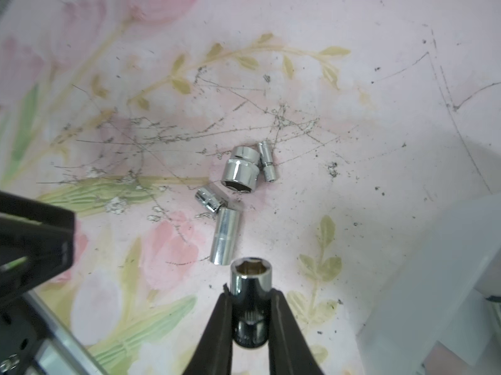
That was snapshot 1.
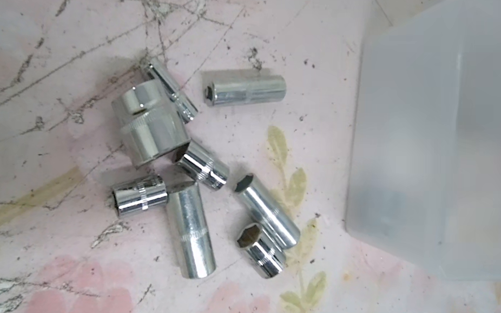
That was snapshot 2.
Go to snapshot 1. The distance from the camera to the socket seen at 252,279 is 8.0 centimetres.
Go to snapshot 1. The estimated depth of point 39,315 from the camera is 22.6 centimetres.
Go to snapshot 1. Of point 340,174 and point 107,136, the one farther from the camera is point 107,136.
